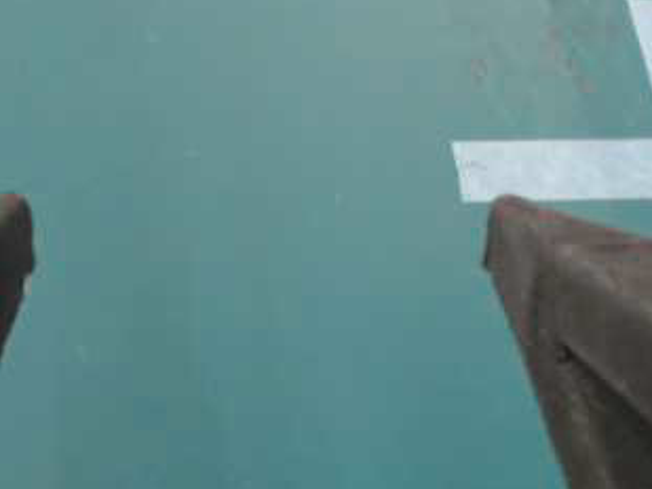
Operator: Find the distance between the spot at (85, 87) and the camera. Measure in centimetres.
Robot: Depth: 32.1 cm.
Operator: Quick one: depth of the spot at (81, 456) (centimetres)?
Robot: Estimated at 26.7 cm.
Operator: Camera distance of the spot at (3, 450) (centimetres)?
Robot: Its depth is about 26.5 cm.
